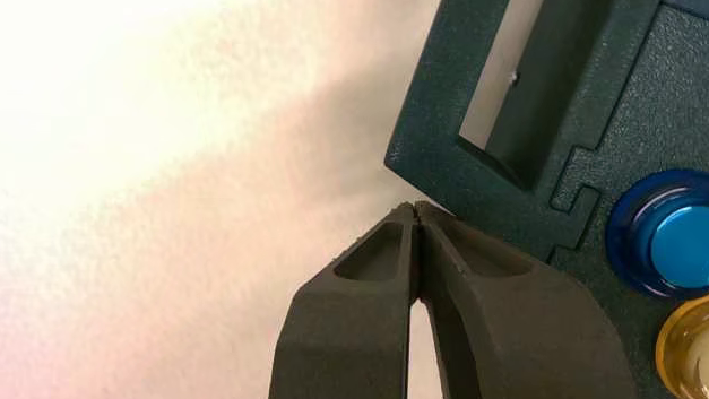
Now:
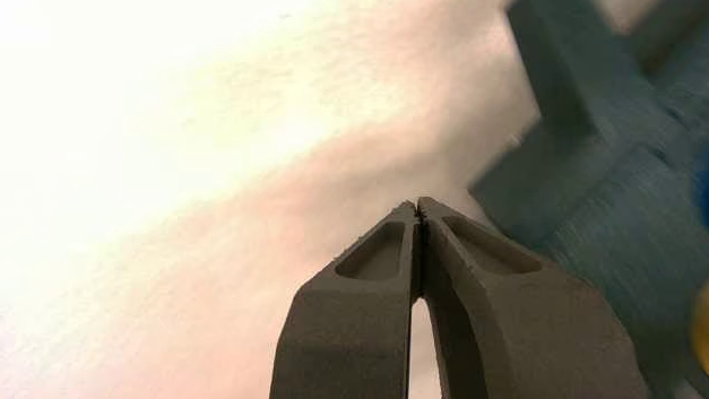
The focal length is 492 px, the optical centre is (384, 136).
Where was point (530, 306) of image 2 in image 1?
on the gripper
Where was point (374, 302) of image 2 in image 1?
on the gripper
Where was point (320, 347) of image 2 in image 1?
on the gripper
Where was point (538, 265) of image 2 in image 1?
on the gripper
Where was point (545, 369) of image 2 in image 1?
on the gripper
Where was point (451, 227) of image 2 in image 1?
on the gripper
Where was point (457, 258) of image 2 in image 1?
on the gripper
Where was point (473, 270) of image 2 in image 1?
on the gripper
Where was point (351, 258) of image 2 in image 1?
on the gripper
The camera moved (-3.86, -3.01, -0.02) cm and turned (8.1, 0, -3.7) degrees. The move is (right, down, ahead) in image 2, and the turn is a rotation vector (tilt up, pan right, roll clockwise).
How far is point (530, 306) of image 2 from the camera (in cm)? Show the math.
Same point in image 1: it moves with the camera, so can't triangulate
Estimated depth ≈ 7.7 cm
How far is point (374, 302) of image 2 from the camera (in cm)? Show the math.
Same point in image 1: it moves with the camera, so can't triangulate
Estimated depth ≈ 8.0 cm
